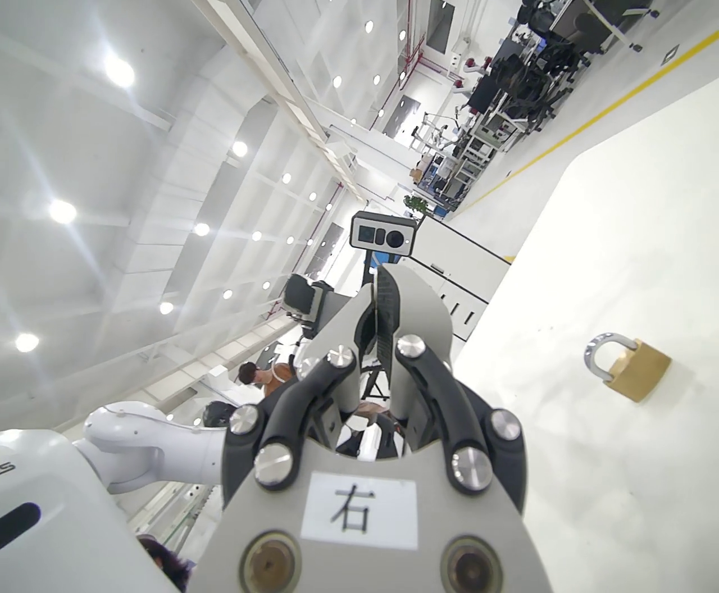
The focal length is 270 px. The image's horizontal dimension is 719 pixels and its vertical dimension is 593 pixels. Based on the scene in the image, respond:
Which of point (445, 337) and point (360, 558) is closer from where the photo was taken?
point (360, 558)

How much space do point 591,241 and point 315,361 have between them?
0.428 metres

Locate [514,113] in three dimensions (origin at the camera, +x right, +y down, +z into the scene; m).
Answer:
(2.209, -2.464, 3.812)

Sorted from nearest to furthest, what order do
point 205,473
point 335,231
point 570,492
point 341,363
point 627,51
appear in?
point 341,363, point 570,492, point 205,473, point 627,51, point 335,231

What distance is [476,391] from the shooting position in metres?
0.443

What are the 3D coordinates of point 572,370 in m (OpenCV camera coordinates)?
(0.224, 0.094, 0.279)

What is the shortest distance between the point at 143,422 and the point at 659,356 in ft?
2.249

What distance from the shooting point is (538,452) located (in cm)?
26.5

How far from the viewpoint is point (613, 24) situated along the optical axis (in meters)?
2.040

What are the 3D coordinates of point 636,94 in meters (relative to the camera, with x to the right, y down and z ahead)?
(1.915, -1.324, 1.704)

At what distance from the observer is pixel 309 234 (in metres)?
6.227

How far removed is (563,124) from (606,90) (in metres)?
0.615

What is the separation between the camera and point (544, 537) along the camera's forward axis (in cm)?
20.9

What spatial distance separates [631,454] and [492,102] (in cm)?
521.4

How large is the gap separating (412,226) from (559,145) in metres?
3.399

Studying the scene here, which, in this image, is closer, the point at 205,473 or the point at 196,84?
the point at 205,473

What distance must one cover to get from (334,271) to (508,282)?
551.1cm

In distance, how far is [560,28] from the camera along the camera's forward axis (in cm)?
264.0

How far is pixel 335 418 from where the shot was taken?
8.6 centimetres

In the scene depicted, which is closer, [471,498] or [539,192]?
[471,498]

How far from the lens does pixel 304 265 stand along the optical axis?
626.4cm

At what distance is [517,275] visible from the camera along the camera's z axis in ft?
1.681

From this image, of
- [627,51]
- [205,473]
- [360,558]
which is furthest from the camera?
[627,51]
